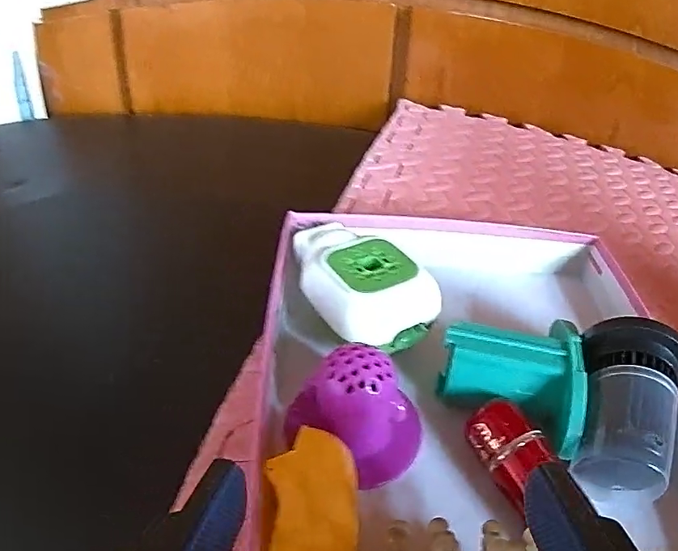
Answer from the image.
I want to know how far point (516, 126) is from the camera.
0.514 m.
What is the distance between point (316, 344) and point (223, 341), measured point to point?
0.058 m.
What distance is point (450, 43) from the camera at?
0.486 m.
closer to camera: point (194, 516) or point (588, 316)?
Point (194, 516).
